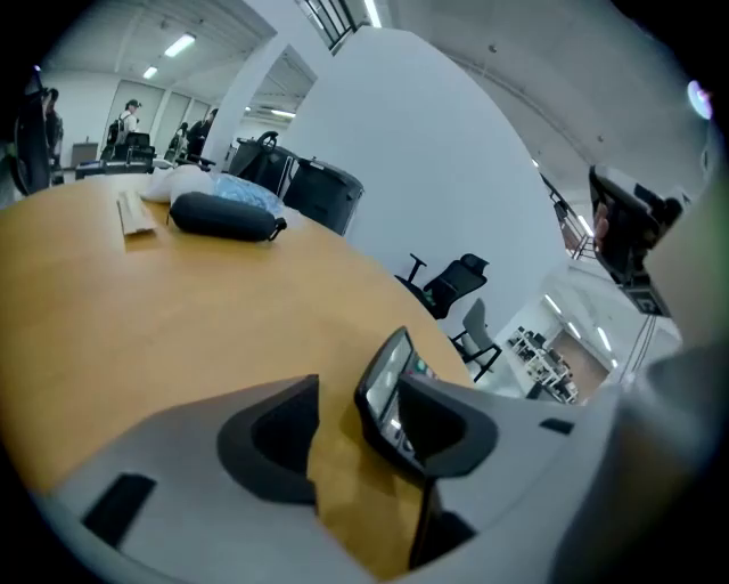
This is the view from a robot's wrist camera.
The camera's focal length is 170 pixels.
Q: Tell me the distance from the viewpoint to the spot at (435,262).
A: 6.0 ft
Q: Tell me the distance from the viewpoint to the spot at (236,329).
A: 0.4 ft
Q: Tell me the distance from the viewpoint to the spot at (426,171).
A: 5.1 ft
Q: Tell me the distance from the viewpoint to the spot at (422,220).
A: 5.7 ft
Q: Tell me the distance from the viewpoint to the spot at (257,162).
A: 3.8 ft
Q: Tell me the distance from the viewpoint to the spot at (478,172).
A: 4.7 ft
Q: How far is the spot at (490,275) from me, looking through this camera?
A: 5.6 ft
